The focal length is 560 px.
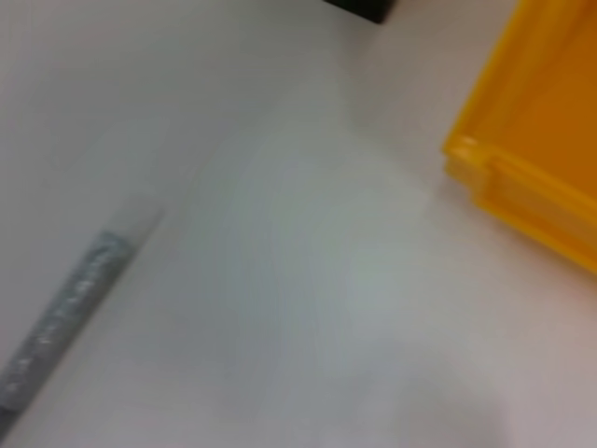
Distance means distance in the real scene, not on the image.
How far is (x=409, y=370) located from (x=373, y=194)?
7.2 centimetres

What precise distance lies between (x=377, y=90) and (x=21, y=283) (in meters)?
0.18

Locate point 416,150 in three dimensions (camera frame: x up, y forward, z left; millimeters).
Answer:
(32, 241, -48)

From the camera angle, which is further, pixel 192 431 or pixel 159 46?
pixel 159 46

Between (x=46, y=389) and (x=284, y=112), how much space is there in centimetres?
15.4

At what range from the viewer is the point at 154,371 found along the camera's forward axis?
0.23m

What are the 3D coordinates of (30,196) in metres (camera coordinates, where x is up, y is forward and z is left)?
(0.013, 0.258, 0.124)

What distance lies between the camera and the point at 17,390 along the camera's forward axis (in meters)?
0.23

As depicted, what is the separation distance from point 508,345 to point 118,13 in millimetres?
233

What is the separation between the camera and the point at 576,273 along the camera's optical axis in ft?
0.72

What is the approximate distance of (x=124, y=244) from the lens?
0.25m

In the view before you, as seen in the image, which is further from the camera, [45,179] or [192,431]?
[45,179]

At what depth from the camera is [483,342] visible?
218 mm

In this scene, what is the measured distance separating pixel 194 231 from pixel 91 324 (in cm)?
5.7

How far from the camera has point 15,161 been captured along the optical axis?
264 mm

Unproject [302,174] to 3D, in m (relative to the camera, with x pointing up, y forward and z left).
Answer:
(0.022, 0.244, 0.001)

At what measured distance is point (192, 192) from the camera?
0.25m

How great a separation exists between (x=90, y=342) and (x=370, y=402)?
117 mm

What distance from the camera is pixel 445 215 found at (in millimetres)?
232

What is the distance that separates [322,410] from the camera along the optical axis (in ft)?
0.72
